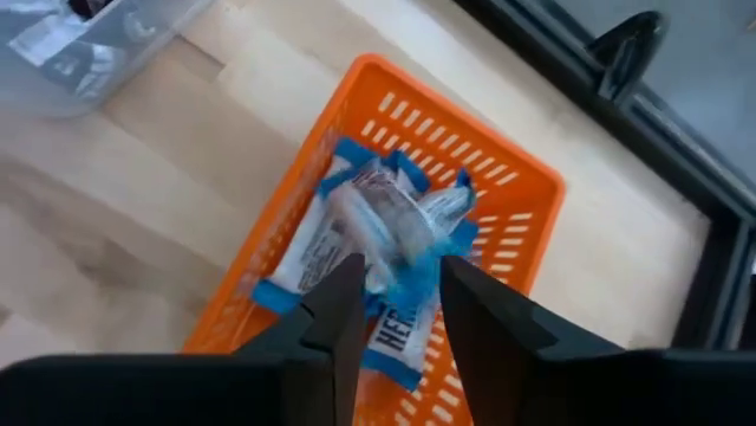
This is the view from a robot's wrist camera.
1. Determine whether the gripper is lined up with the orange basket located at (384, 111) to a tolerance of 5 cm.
Yes
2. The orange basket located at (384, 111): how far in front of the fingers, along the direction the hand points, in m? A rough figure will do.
0.09 m
